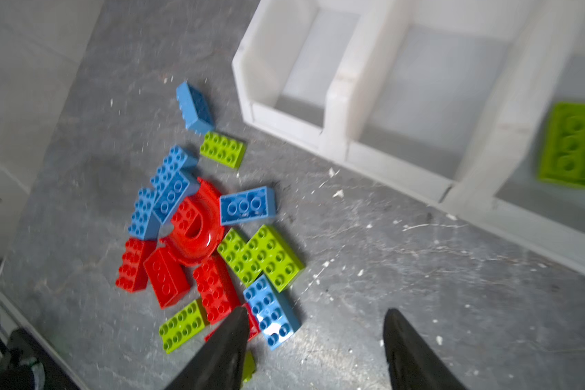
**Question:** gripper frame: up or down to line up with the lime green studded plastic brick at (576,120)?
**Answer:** up

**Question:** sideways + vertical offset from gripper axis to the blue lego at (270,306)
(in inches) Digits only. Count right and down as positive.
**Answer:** [-1.9, 5.1]

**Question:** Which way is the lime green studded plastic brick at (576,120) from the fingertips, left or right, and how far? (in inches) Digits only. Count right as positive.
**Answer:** 8.3

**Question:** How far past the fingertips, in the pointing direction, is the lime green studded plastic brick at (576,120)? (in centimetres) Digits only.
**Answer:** 12.4

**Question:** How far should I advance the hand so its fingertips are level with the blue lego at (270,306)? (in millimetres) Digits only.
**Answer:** 105

